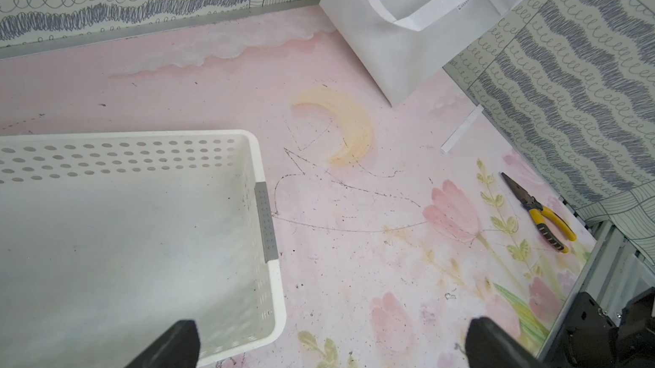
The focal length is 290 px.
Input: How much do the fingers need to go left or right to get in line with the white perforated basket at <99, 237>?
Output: left by 254 mm
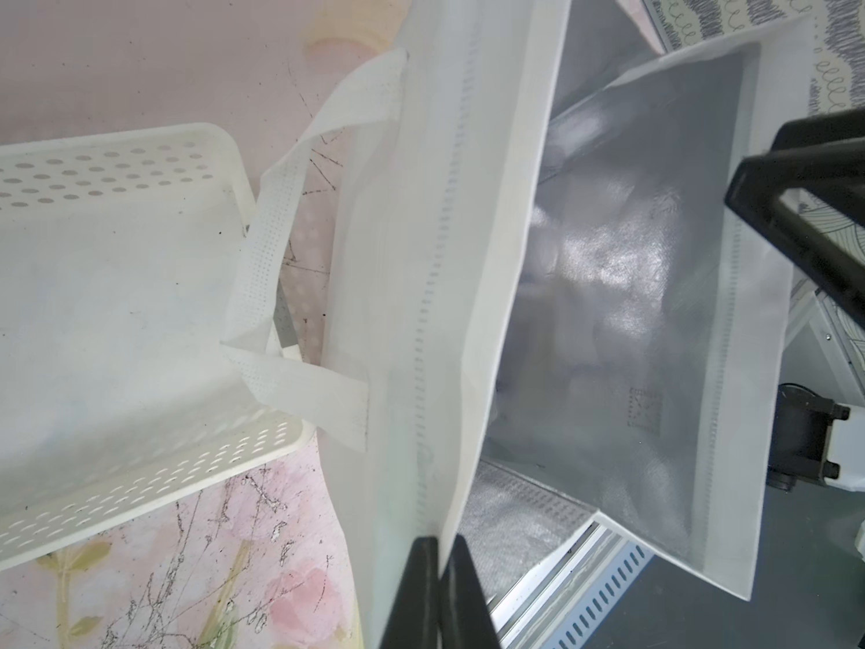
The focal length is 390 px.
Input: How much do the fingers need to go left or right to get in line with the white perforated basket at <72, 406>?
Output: left by 277 mm
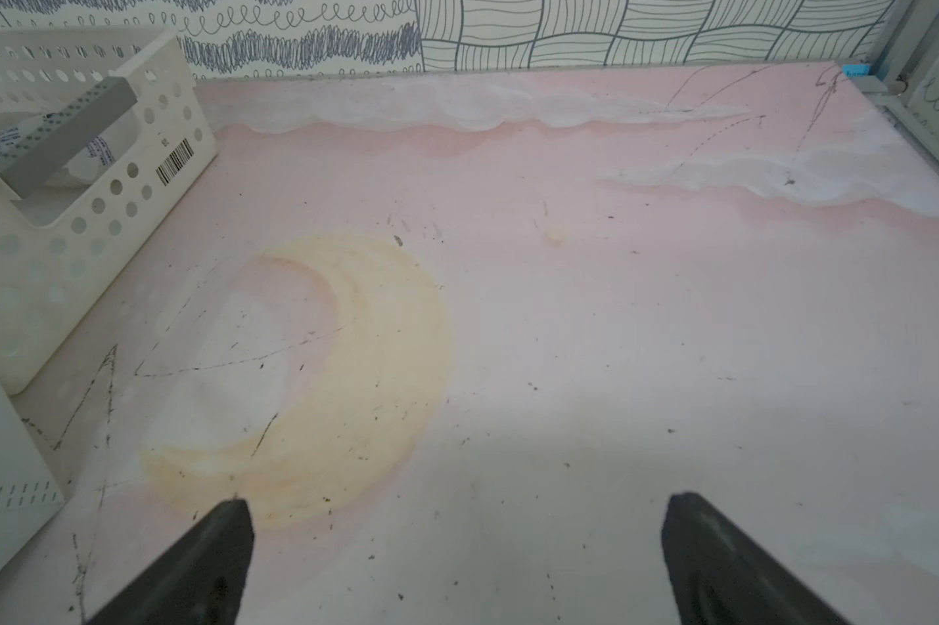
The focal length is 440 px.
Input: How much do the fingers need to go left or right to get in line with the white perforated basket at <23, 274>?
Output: left by 201 mm
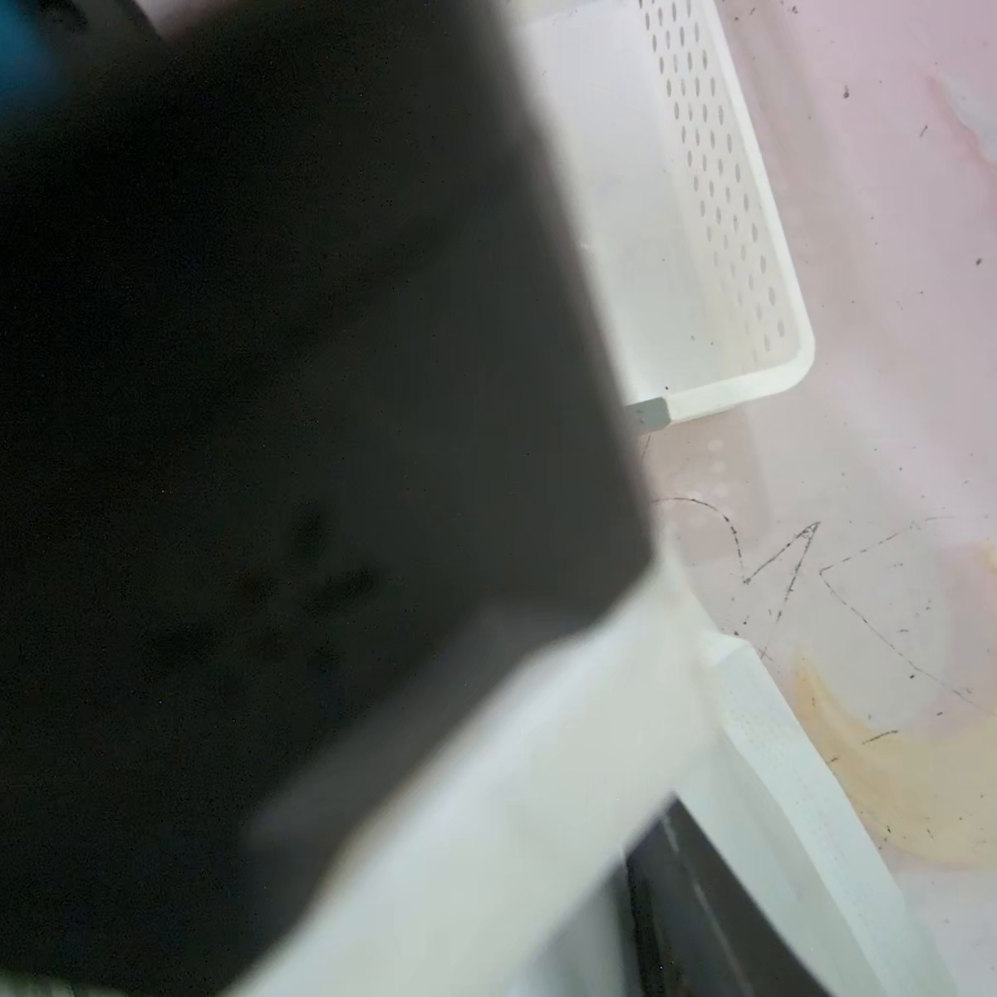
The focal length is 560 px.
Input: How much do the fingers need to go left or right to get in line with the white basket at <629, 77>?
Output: right by 80 mm
